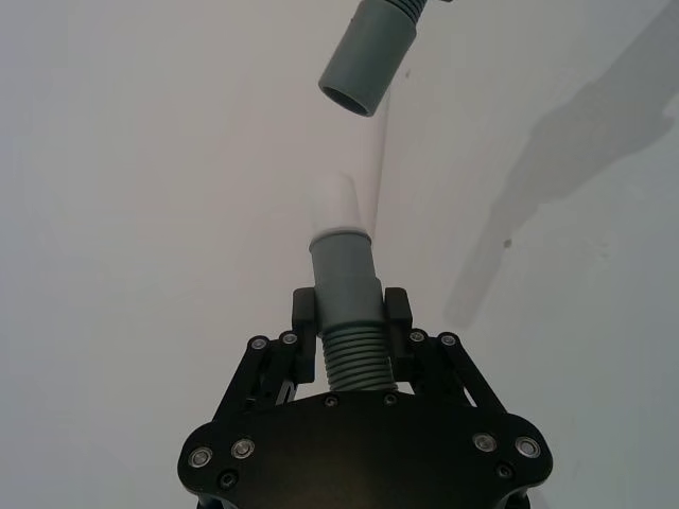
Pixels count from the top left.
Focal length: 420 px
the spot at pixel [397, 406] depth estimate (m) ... 0.105
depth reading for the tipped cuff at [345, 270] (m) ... 0.150
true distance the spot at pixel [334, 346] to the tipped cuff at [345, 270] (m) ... 0.027
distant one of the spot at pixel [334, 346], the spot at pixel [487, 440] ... spot at pixel [334, 346]
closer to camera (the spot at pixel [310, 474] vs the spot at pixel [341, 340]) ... spot at pixel [310, 474]
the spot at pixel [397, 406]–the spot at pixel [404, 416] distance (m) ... 0.004
